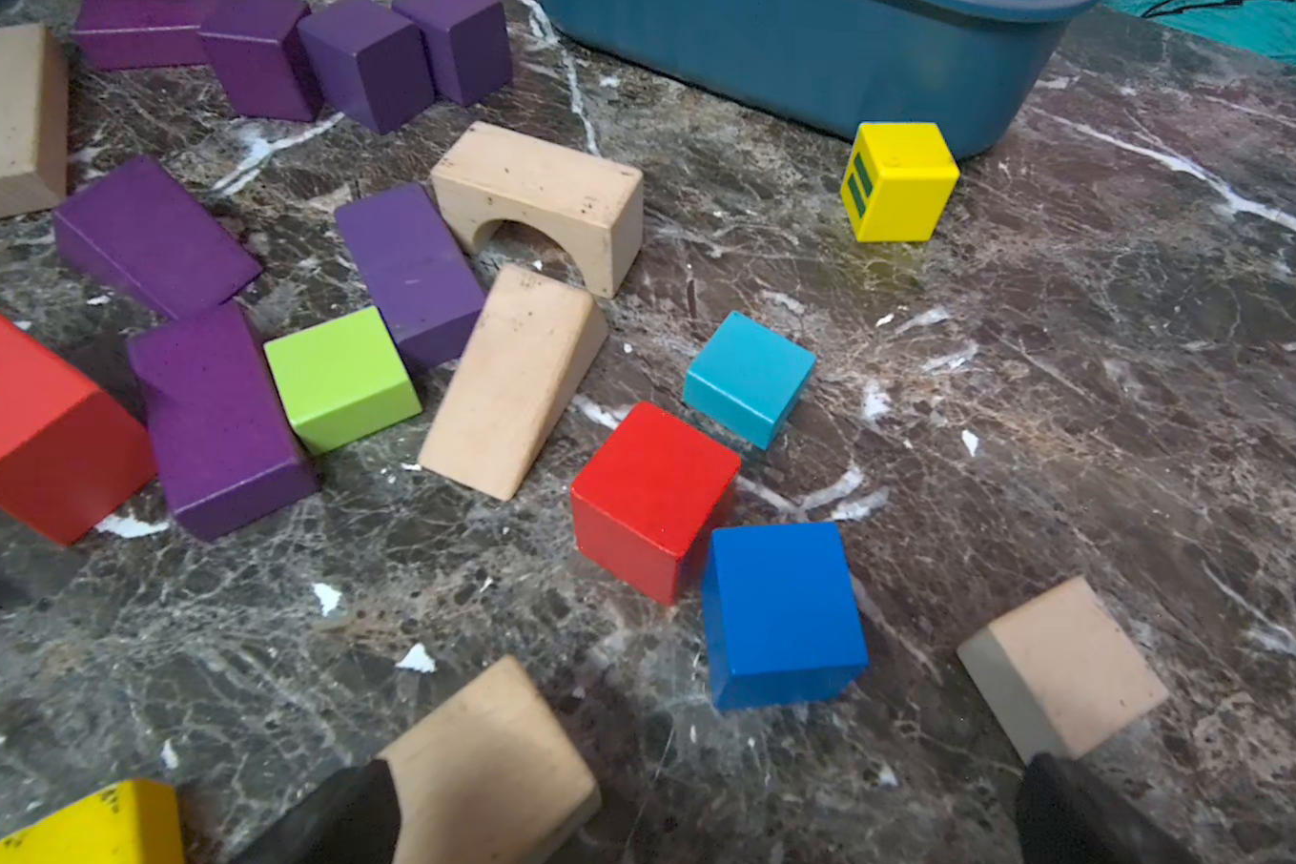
Side to side, the width of the tan block located at (1063, 678) is about 3.4cm.
Measured from the camera, the closer of the lime-green cube located at (339, 373) and the tan block located at (1063, 678) is the tan block.
The distance from the lime-green cube located at (339, 373) to the red cube located at (657, 487) is 9.6cm.
The blue cube located at (751, 368) and the tan block located at (1063, 678) sit about 10.4cm from each other.
The camera is separated from the blue cube located at (751, 368) by 18.7cm.
